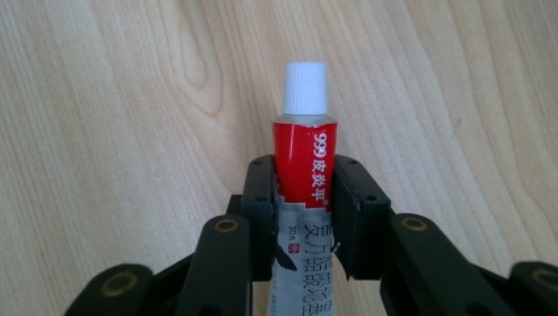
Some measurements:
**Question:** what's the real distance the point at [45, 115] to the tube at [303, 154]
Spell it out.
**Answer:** One hundred fourteen millimetres

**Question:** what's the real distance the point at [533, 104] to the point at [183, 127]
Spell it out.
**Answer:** One hundred fifty-nine millimetres

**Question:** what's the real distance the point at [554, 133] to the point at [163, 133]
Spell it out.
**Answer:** One hundred seventy-seven millimetres

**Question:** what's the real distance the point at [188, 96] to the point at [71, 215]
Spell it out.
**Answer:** Seventy-one millimetres

